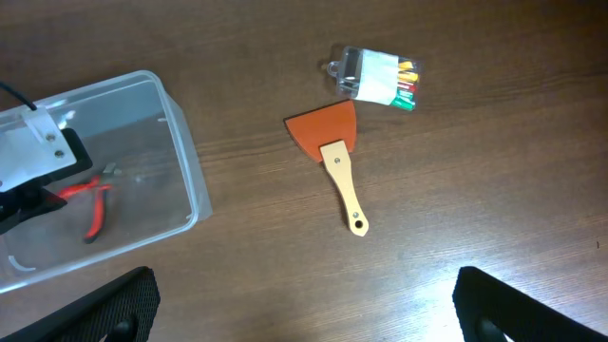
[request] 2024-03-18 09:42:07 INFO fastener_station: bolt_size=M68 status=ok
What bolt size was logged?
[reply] The logged bolt size was M68.
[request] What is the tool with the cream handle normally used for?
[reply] It is normally used for scraping or spreading material on surfaces.
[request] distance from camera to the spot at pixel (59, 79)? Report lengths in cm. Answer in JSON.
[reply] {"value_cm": 44.5}
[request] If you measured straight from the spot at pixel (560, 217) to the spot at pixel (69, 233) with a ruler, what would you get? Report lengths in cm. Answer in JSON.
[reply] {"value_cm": 67.5}
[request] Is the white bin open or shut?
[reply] Open
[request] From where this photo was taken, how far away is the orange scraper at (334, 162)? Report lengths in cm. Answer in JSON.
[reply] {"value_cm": 41.6}
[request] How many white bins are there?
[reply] There is one white bin.
